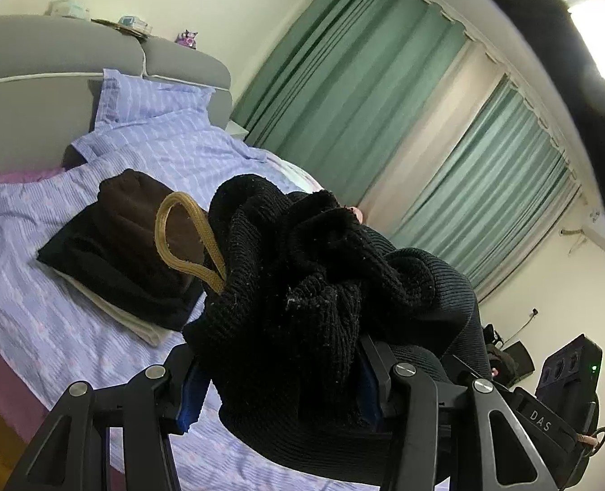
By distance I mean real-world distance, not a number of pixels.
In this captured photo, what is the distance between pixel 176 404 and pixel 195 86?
1431 millimetres

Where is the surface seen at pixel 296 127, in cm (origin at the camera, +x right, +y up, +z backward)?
(-4.1, 102.3, -225.2)

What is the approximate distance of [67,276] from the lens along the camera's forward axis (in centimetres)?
37.6

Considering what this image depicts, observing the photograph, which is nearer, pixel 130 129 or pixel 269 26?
pixel 130 129

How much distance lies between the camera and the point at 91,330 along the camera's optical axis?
0.373 metres

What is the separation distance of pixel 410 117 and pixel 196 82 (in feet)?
5.679

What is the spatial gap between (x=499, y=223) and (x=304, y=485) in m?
2.739

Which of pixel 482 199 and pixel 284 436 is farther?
pixel 482 199

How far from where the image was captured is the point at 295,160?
7.841 feet

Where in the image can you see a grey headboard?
(13, 91)

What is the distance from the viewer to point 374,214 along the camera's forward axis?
244.4 cm

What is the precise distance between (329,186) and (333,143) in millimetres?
392

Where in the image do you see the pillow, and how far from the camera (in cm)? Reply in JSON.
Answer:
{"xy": [148, 100], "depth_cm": 78.3}

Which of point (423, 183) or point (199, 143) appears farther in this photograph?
point (423, 183)

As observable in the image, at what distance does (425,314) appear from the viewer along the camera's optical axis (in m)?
0.106

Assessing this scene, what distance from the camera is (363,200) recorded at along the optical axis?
2.423 meters

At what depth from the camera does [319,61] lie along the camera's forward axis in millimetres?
1929

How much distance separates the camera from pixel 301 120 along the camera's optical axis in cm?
222.1

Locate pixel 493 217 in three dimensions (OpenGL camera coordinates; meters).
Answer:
(1.856, 0.269, -2.216)
